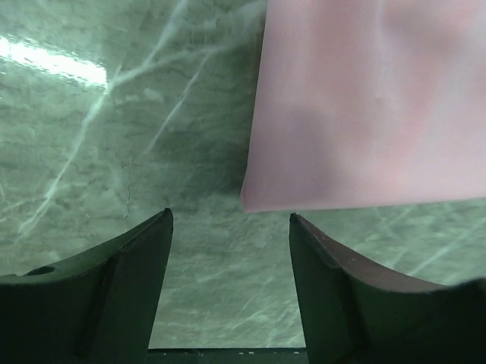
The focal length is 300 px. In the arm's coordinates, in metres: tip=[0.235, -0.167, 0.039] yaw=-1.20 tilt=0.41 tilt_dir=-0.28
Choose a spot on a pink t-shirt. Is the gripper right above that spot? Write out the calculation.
Pink t-shirt: at (364, 98)
Where the gripper would land: (219, 187)
Error right in the picture ≈ 0.075 m
Error up in the picture ≈ 0.051 m
Picture right, in the arm's axes = (cos(yaw), sin(yaw)) = (cos(-1.20), sin(-1.20)) = (0.362, -0.932)
Picture up, in the arm's axes = (-sin(yaw), cos(yaw)) = (0.932, 0.362)
Move = error right * picture right + error up * picture up = 0.075 * (0.362, -0.932) + 0.051 * (0.932, 0.362) = (0.075, -0.051) m
Goal = tip + move = (0.235, -0.167) + (0.075, -0.051) = (0.310, -0.218) m
Length of the move = sqrt(0.075^2 + (-0.051)^2) = 0.091 m
Lined up (within 0.02 m)? 0.091 >= 0.02, so no
